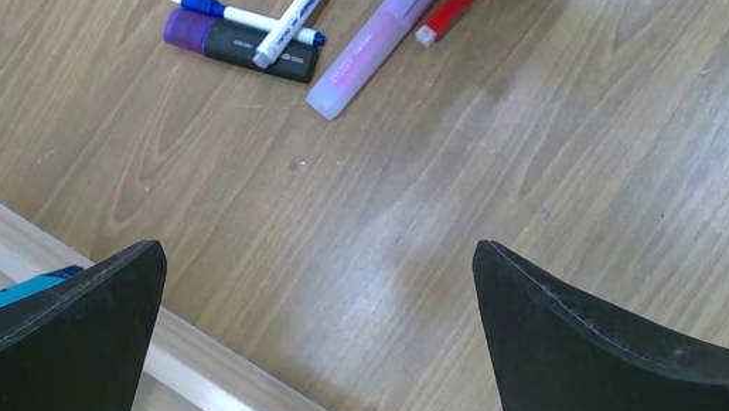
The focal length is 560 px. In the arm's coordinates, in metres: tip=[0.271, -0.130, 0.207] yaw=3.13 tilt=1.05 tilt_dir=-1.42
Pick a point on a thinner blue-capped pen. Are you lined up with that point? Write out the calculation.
Thinner blue-capped pen: pixel (193, 0)
Where the gripper would land if it went straight down: (415, 261)
Error right in the image ≈ -0.142 m
Error up in the image ≈ 0.172 m
Image right, in the arm's axes = (cos(yaw), sin(yaw)) = (cos(3.13), sin(3.13)) = (-1.000, 0.012)
Image up, in the arm's axes = (-sin(yaw), cos(yaw)) = (-0.012, -1.000)
Move = error right · image right + error up · image up = -0.142 · (-1.000, 0.012) + 0.172 · (-0.012, -1.000) = (0.140, -0.174) m
New position = tip + move = (0.271, -0.130) + (0.140, -0.174) = (0.411, -0.304) m
Length of the move = √(0.140² + (-0.174)²) = 0.223 m
Lined up (within 0.02 m)? 0.223 ≥ 0.02, so no
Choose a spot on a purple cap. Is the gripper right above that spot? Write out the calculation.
Purple cap: pixel (187, 27)
Where the gripper would land if it went straight down: (415, 261)
Error right in the image ≈ -0.145 m
Error up in the image ≈ 0.153 m
Image right, in the arm's axes = (cos(yaw), sin(yaw)) = (cos(3.13), sin(3.13)) = (-1.000, 0.012)
Image up, in the arm's axes = (-sin(yaw), cos(yaw)) = (-0.012, -1.000)
Move = error right · image right + error up · image up = -0.145 · (-1.000, 0.012) + 0.153 · (-0.012, -1.000) = (0.143, -0.155) m
New position = tip + move = (0.271, -0.130) + (0.143, -0.155) = (0.414, -0.285) m
Length of the move = √(0.143² + (-0.155)²) = 0.211 m
Lined up (within 0.02 m)? 0.211 ≥ 0.02, so no
